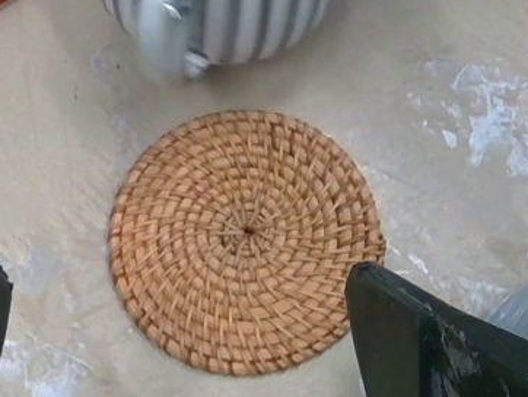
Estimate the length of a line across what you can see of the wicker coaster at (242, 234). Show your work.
Real size ≈ 10.7 cm
Edge pixels: (185, 360), (300, 121)
Size in pixels = √((300 − 185)² + (360 − 121)²) = 265 px
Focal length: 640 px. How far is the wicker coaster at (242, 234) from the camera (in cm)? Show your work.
Distance = focal length × real size / size in pixels = 640 × 10.7 / 265 = 25.8 cm
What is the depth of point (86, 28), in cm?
29.1
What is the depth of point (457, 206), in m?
0.250
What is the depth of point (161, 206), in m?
0.257
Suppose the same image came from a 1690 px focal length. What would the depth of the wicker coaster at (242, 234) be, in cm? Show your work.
Distance = focal length × real size / size in pixels = 1690 × 10.7 / 265 = 68.2 cm
